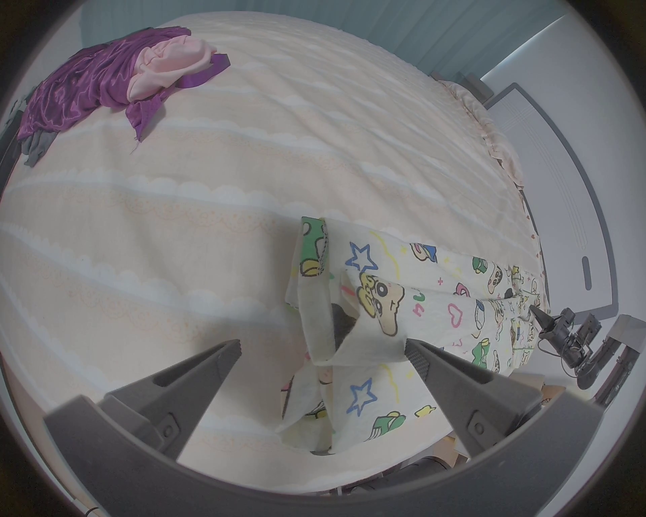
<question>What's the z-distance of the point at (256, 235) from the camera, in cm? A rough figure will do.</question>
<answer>About 12 cm from the camera.</answer>
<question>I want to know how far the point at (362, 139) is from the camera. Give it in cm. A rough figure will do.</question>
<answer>Estimated at 18 cm.</answer>
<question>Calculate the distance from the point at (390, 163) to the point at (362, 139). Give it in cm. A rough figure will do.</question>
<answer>About 4 cm, straight-line.</answer>
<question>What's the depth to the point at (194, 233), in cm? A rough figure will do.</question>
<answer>Looks like 10 cm.</answer>
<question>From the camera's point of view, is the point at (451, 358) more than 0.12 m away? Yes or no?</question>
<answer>no</answer>
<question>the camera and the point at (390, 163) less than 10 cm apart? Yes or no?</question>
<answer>no</answer>
